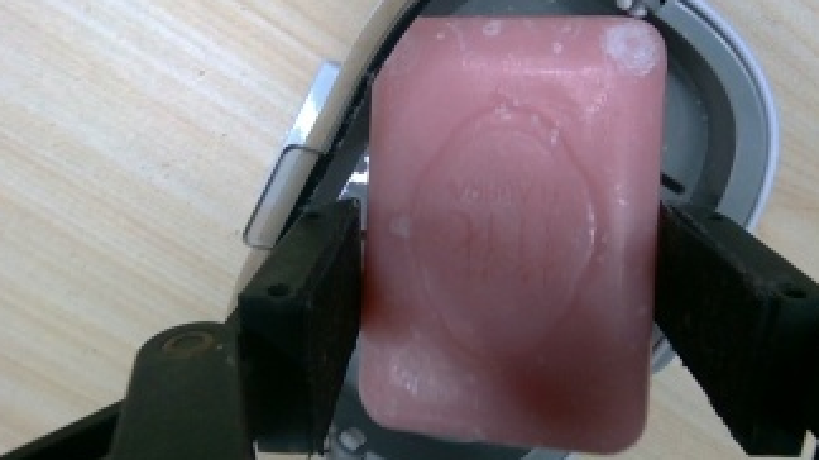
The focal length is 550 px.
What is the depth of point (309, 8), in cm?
14.8
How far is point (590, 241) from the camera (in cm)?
8.4
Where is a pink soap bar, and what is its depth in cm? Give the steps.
Location: (481, 360)
Edge pixels: (499, 441), (522, 19)
Span in pixels = √((522 − 499)² + (441 − 19)²) = 423 px
Physical span ≈ 6.7 cm
Depth = focal length × physical span / span in pixels = 550 × 6.7 / 423 = 8.7 cm
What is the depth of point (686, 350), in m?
0.09
